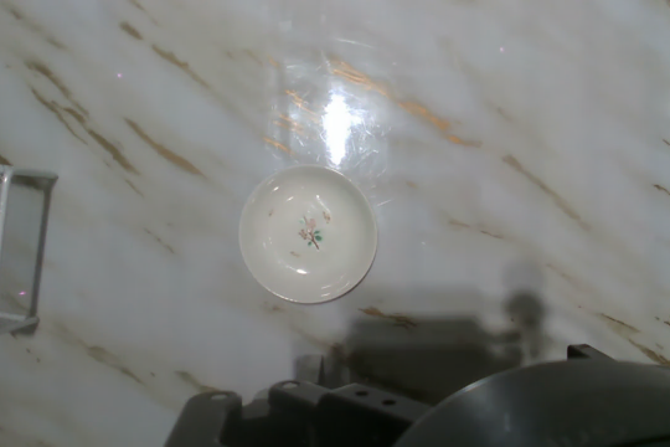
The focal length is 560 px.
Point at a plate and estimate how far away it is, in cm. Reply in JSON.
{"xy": [307, 219], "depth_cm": 42.7}
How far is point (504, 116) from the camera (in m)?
0.426
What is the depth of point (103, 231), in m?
0.429
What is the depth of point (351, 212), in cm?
42.7
